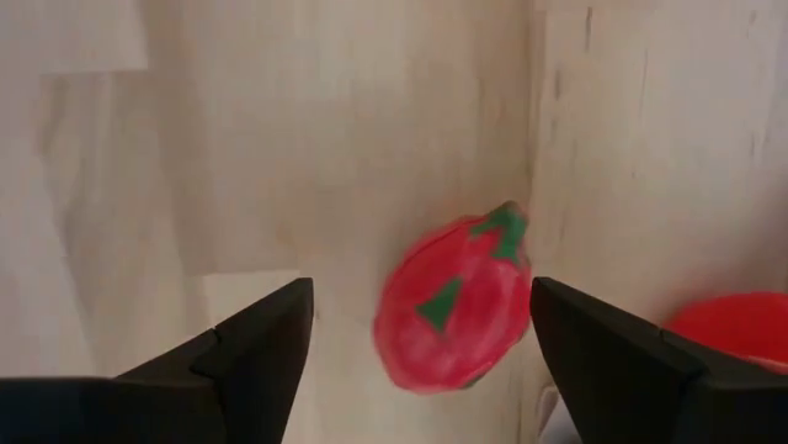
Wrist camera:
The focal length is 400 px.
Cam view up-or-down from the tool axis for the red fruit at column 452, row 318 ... down
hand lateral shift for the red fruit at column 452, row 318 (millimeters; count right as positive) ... 8
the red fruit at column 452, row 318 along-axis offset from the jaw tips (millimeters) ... 12
